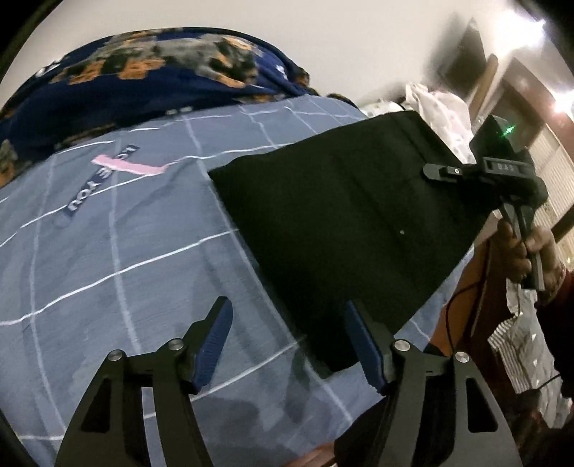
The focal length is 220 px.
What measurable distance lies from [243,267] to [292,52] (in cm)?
65.9

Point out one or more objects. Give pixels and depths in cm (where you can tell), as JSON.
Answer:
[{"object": "blanket", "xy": [144, 78], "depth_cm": 22.4}, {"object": "wall", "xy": [323, 43]}, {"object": "bed sheet", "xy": [125, 252], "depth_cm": 17.1}]

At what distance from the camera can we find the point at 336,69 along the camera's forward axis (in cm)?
61.7

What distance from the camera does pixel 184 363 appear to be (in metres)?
0.06

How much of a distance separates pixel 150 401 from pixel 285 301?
0.15 m

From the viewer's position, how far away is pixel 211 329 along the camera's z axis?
8.2cm

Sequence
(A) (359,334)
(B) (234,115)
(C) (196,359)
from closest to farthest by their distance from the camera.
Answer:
(C) (196,359)
(A) (359,334)
(B) (234,115)

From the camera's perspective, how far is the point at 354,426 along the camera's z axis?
0.469 ft

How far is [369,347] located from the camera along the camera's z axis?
2.96 inches

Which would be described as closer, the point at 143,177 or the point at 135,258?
the point at 135,258

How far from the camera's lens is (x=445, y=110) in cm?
73.0

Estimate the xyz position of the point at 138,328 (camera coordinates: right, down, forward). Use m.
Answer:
(-0.123, 0.070, 0.142)

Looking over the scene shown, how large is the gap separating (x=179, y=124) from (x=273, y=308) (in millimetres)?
330

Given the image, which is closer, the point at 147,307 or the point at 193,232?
the point at 147,307

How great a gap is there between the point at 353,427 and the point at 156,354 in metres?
0.18

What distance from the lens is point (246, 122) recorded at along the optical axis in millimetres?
353

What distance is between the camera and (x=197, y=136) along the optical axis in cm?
29.5

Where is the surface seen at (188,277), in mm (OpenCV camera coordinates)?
(-88, 30, 182)
